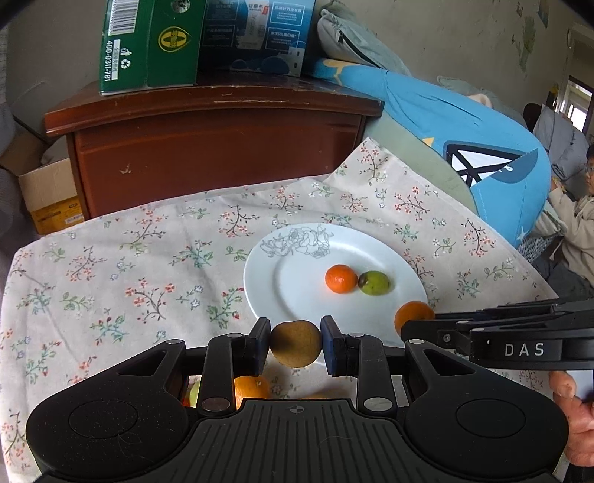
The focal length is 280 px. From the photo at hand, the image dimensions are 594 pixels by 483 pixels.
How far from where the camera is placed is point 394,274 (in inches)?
12.79

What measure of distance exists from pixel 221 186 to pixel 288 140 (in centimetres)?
12.0

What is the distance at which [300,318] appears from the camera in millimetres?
258

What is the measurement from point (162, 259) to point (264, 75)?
1.291ft

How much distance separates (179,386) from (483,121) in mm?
410

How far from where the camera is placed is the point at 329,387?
214mm

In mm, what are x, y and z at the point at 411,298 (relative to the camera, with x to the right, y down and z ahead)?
(129, 48, 295)

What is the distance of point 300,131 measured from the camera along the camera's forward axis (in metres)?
0.38

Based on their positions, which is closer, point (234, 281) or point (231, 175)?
point (234, 281)

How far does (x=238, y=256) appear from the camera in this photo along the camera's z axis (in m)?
0.31

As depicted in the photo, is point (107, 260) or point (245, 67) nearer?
point (107, 260)

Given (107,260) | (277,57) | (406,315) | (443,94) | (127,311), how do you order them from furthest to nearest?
(277,57)
(443,94)
(107,260)
(127,311)
(406,315)

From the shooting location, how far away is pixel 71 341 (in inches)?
7.35

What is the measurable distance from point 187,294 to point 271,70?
1.568 ft

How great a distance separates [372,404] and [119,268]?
0.30 m

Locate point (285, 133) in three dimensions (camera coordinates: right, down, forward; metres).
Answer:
(-0.018, -0.179, 0.375)

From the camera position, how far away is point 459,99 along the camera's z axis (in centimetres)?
29.5

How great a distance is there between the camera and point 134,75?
0.21 m

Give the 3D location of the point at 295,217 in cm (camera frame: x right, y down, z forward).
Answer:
(-0.3, -5.3, 37.4)

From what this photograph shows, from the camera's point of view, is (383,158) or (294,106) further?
(383,158)

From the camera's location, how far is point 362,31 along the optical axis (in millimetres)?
407

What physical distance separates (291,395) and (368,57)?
551mm

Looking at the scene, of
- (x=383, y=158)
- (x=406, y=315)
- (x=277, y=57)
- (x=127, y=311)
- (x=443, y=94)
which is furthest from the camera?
(x=277, y=57)
